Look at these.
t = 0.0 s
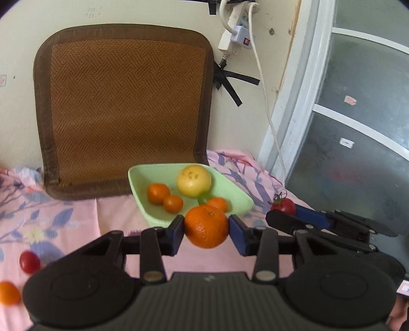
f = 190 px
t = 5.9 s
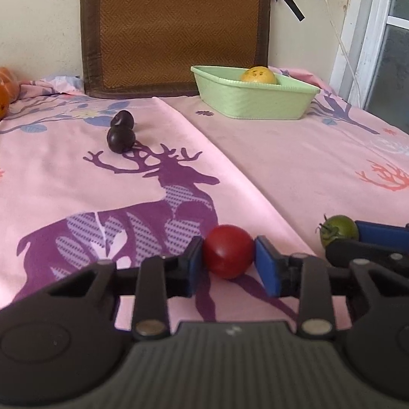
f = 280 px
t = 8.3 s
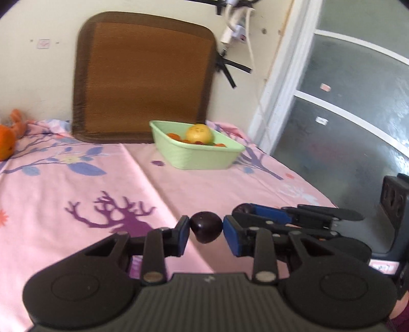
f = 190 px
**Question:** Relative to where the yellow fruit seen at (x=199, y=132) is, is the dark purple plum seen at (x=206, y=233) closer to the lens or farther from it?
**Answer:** Closer

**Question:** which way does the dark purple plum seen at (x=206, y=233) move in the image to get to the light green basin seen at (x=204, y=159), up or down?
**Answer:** Up

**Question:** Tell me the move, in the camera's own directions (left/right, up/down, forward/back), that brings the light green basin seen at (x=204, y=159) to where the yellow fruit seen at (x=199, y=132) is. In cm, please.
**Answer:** 1.4 centimetres left / 7.0 centimetres up / 8.5 centimetres forward

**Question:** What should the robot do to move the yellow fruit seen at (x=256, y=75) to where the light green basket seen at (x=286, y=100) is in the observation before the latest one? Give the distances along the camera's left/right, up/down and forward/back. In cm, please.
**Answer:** 3.4 centimetres right / 6.8 centimetres down / 7.9 centimetres back

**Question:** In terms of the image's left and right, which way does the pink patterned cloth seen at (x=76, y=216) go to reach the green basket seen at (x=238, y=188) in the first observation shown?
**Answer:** Right

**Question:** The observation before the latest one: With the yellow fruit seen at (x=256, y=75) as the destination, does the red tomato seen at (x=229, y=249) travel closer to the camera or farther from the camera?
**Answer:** Farther

